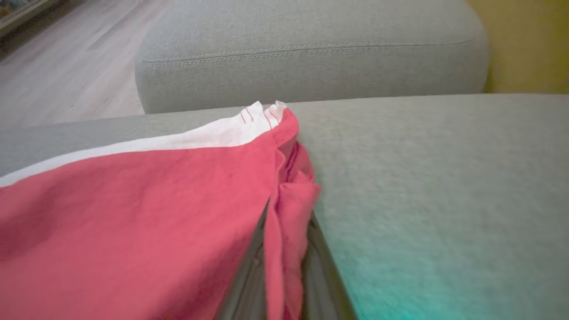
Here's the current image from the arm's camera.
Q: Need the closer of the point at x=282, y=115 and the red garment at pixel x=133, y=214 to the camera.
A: The red garment at pixel x=133, y=214.
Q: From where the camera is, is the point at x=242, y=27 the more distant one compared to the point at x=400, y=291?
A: Yes.
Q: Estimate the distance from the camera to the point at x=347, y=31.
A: 282 mm.
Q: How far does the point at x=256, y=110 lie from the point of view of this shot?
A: 163 mm.
